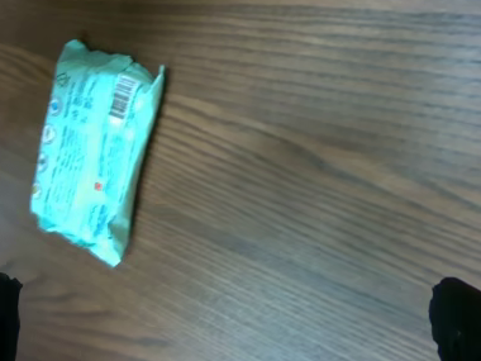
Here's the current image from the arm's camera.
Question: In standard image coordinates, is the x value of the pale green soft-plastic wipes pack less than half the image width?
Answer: yes

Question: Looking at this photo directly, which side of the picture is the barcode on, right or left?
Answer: left

